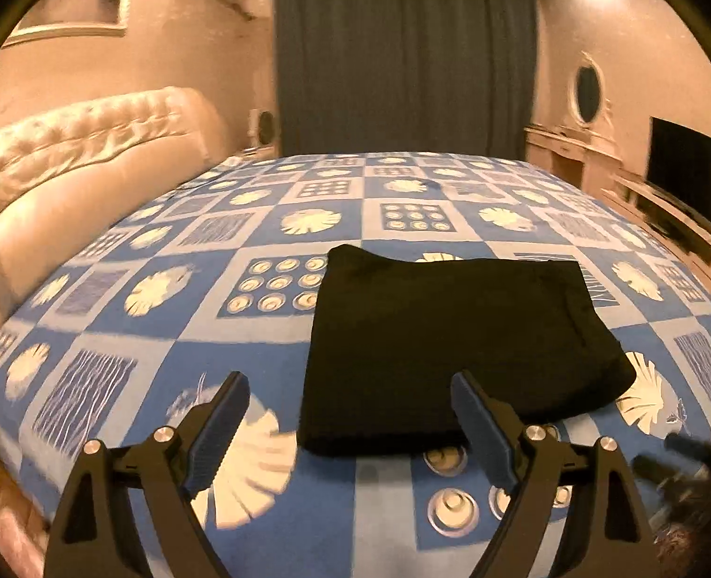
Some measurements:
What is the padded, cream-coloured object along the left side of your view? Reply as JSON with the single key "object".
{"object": "tufted headboard"}

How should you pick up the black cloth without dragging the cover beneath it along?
I should pinch only the black cloth at a raised edge or fold and lift it slowly straight up, checking that the cover stays put.

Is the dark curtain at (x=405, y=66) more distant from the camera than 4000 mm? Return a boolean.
false

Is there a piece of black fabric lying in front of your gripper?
Yes, a piece of black fabric is lying in front of my gripper.

